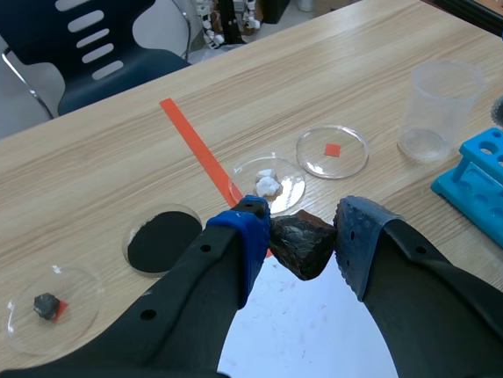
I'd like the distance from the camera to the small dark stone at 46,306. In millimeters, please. 323mm
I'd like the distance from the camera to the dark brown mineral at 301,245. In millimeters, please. 134mm
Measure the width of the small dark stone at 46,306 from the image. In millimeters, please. 23mm
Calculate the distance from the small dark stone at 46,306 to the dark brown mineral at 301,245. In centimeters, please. 30.3cm
